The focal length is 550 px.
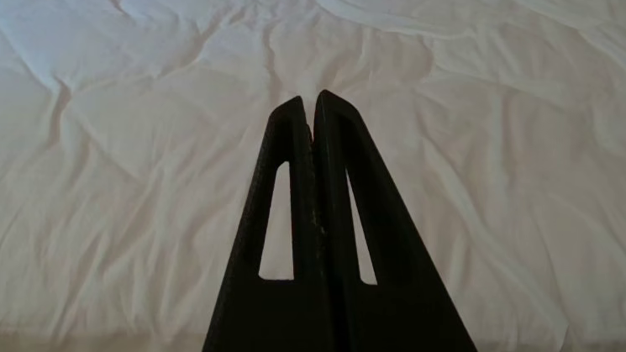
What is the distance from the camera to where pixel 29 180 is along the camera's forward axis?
1.708ft

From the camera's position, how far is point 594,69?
0.671 meters

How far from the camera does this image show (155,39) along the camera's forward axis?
69.5 cm

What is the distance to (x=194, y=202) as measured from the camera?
0.511 metres

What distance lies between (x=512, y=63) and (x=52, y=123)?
1.805ft

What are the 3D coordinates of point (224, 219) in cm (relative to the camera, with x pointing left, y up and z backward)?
(8.2, -3.9, -49.8)

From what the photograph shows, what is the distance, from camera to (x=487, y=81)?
2.141 feet

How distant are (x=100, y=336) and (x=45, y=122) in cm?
25.9

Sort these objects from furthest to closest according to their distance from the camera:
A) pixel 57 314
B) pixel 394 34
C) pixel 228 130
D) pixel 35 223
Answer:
pixel 394 34
pixel 228 130
pixel 35 223
pixel 57 314

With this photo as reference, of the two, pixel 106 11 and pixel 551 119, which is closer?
pixel 551 119

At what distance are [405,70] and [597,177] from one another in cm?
23.9

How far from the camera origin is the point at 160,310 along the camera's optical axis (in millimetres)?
464

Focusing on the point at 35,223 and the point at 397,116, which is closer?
the point at 35,223

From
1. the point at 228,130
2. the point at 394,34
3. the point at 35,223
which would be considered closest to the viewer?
the point at 35,223

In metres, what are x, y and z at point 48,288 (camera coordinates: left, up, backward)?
(0.234, -0.099, -0.463)

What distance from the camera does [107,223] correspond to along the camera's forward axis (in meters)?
0.492

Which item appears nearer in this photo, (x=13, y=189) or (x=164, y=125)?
(x=13, y=189)

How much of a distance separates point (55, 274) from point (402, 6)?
1.874 ft

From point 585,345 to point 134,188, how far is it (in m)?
0.417

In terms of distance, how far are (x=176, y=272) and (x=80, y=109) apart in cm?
24.8

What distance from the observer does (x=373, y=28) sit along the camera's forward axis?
726 mm

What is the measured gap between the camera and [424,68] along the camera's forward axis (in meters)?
0.669

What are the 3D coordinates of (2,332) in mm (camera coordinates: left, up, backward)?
(272, -137, -456)
